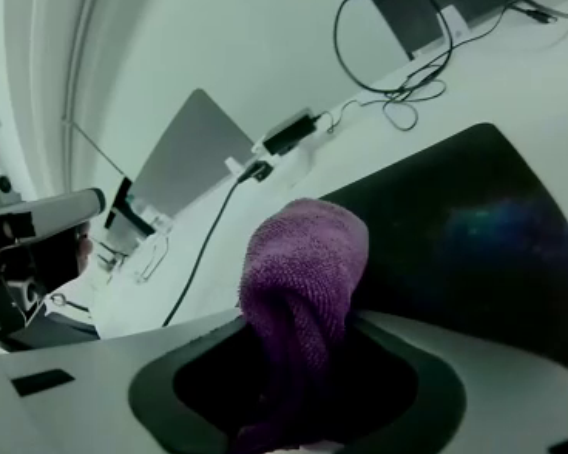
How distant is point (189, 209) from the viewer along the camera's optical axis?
2.899ft

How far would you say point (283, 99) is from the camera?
28.65 inches

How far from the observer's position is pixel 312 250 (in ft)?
0.30

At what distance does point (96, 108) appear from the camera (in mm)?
1036

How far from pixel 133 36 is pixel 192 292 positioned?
1.01 meters

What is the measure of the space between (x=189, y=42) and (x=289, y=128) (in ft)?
2.24

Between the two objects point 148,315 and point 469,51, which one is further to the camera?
point 148,315

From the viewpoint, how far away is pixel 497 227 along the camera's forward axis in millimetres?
101

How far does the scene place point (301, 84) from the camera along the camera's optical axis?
0.66 m

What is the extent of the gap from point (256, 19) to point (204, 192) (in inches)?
23.91

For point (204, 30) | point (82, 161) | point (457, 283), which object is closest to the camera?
point (457, 283)

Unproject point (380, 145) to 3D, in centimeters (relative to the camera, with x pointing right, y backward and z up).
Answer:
(11.2, -24.5, 9.2)

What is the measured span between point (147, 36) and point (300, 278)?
1078 mm

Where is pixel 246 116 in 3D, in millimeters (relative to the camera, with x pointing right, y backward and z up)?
(-150, -824, 418)

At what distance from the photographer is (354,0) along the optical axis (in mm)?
427

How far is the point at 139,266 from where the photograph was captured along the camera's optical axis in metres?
0.92

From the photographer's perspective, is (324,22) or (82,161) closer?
(324,22)

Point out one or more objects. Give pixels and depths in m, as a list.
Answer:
- cloth [301, 264]: 0.086 m
